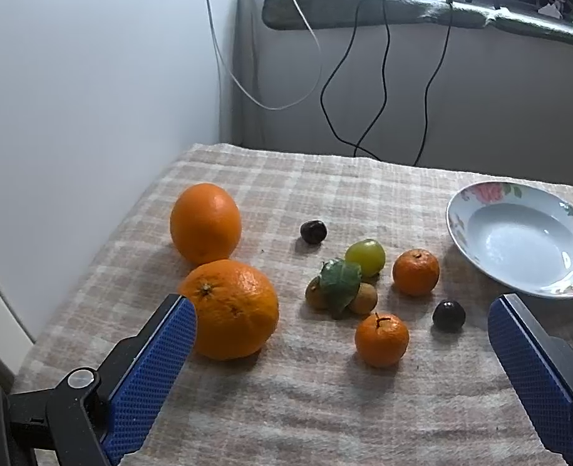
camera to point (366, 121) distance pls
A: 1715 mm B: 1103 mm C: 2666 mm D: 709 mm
D
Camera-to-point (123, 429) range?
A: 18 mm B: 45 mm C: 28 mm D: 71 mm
D
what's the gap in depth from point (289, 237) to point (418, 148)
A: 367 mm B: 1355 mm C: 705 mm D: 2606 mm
A
